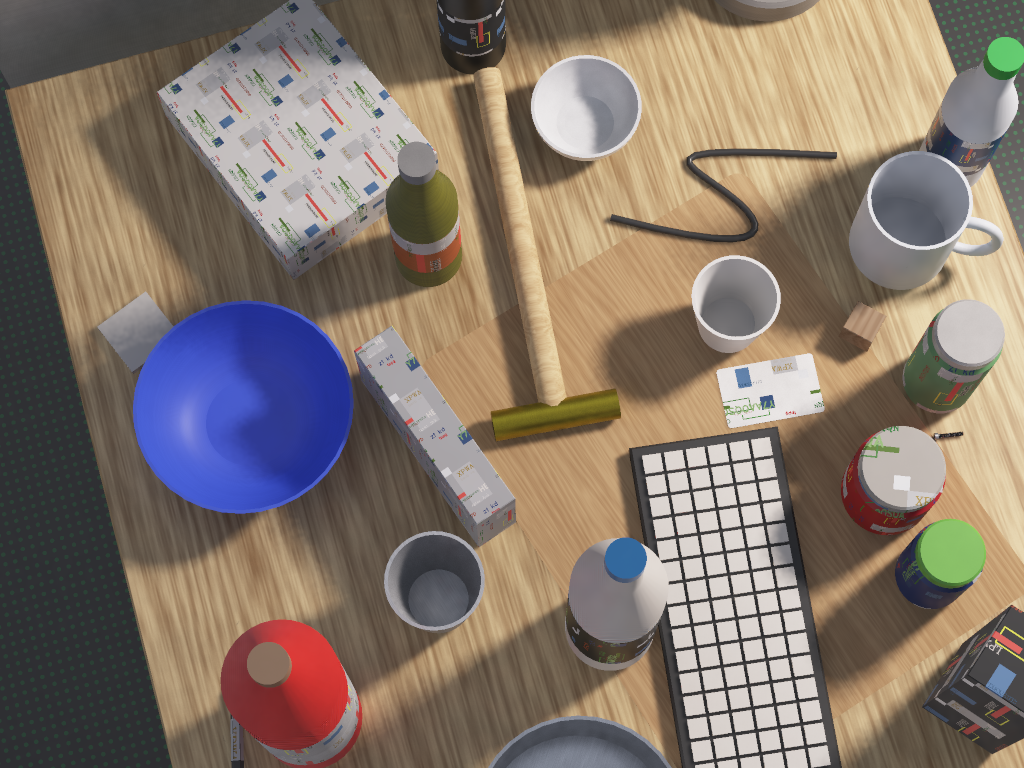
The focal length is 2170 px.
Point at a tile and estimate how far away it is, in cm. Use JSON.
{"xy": [136, 330], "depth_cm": 190.4}
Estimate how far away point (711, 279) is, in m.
1.867
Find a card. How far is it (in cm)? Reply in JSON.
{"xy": [770, 390], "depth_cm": 189.2}
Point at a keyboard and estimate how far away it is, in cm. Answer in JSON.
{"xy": [734, 604], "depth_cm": 182.8}
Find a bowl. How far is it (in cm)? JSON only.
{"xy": [586, 107], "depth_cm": 196.1}
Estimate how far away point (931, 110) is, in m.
1.963
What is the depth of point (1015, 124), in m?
2.734
